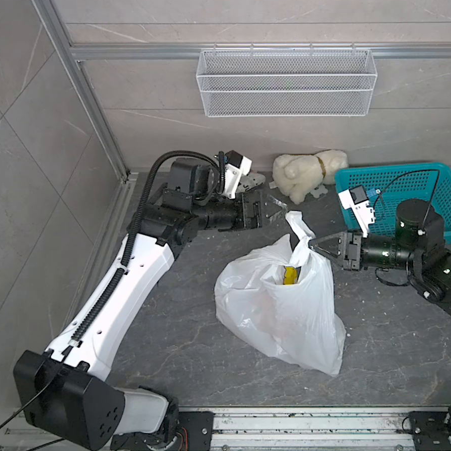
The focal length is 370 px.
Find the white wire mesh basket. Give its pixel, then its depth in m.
(302, 88), 0.957 m
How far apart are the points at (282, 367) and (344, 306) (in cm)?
21.5
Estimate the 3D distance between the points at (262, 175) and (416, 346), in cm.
65.0
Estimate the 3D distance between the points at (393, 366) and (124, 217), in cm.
85.3
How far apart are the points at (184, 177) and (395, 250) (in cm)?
36.8
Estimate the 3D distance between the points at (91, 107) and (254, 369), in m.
0.832
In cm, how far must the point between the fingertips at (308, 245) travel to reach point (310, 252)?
1.6
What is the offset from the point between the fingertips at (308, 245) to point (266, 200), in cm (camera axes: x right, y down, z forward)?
-7.8, -8.2, -3.1
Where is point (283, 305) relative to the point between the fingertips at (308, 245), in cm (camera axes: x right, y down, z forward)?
-4.6, 12.1, 2.8
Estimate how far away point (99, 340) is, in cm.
42.1
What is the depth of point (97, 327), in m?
0.432
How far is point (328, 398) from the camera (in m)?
0.794
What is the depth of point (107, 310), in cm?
44.6
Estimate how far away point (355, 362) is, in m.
0.844
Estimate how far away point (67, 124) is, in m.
0.979
